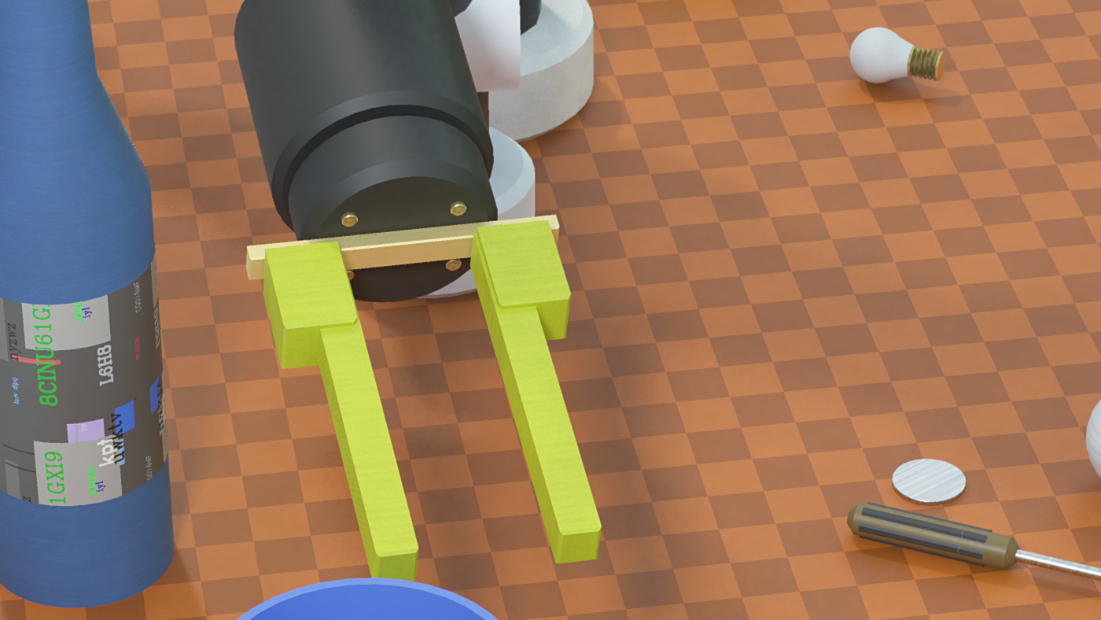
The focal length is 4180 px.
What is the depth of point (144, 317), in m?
1.297
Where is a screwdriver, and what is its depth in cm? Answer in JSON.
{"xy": [951, 540], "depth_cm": 135.0}
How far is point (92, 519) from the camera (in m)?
1.319
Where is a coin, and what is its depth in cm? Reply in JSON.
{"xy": [929, 482], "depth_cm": 139.0}
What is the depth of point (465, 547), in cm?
136.4
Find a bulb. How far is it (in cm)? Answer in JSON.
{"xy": [892, 57], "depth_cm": 160.6}
